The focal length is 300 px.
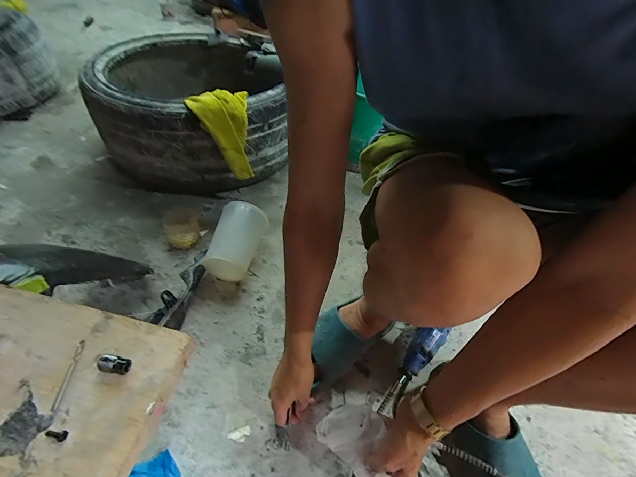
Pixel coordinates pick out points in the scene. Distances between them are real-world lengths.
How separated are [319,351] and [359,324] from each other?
0.298 feet

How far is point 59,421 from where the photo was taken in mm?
179

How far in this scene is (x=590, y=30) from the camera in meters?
0.171

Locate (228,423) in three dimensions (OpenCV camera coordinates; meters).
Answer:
(-0.153, 0.315, 0.514)

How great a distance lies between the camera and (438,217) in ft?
0.747

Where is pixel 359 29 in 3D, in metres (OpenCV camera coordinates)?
(0.032, -0.163, 0.237)

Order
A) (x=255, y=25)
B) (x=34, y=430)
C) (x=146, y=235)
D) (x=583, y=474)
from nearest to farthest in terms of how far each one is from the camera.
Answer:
(x=34, y=430)
(x=583, y=474)
(x=146, y=235)
(x=255, y=25)

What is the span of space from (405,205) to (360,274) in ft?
1.560

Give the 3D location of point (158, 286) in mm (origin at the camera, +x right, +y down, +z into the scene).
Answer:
(-355, 106, 672)

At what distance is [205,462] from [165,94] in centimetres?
113.3

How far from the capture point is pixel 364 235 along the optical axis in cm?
42.0

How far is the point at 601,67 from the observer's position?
182 millimetres

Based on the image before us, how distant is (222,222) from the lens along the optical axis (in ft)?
2.221

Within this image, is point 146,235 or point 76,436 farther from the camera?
point 146,235

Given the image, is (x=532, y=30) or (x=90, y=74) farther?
(x=90, y=74)

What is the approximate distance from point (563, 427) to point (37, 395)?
0.761 m

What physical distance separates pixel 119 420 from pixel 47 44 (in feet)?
5.343

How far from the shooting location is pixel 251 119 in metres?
0.762

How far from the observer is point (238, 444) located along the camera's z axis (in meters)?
0.495

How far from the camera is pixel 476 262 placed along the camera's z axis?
211 millimetres

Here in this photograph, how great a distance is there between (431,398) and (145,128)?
0.779 meters

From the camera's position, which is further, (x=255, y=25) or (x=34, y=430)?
(x=255, y=25)

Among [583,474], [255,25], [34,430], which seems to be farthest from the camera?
[255,25]
